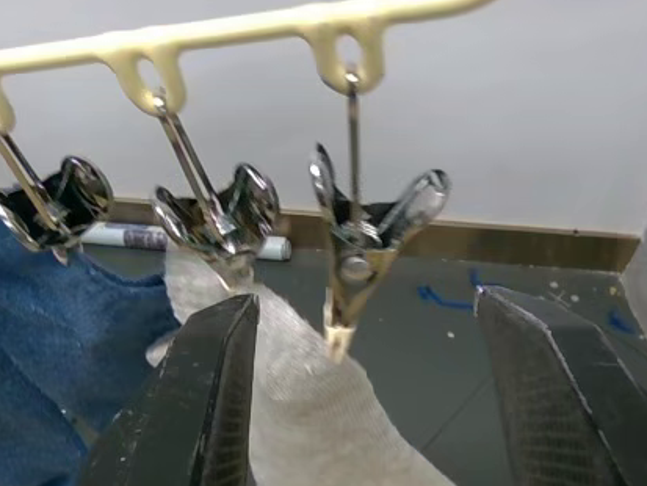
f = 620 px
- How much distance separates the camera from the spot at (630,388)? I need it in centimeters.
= 7.0
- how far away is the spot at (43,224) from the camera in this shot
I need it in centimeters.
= 17.6
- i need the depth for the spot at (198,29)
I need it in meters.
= 0.135
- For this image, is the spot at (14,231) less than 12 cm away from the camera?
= No
